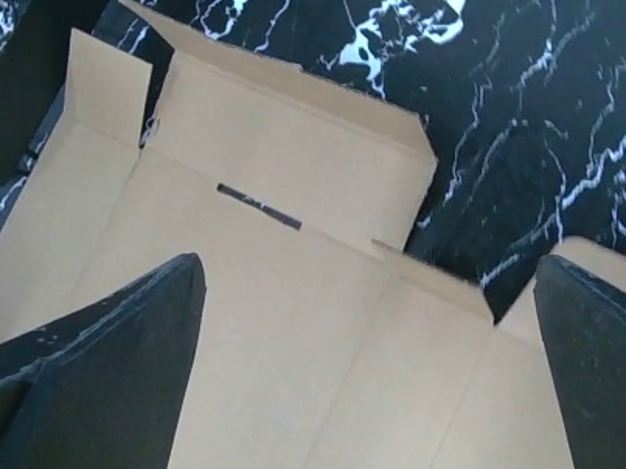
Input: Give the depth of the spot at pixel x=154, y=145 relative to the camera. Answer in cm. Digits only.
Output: 39.0
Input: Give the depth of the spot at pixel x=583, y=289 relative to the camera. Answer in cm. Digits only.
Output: 11.3
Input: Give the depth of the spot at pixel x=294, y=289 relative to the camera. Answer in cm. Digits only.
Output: 34.6
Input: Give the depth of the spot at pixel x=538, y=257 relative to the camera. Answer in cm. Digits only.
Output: 30.3
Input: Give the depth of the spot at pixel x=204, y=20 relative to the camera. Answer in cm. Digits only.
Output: 39.1
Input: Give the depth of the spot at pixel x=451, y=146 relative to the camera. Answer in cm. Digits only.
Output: 32.5
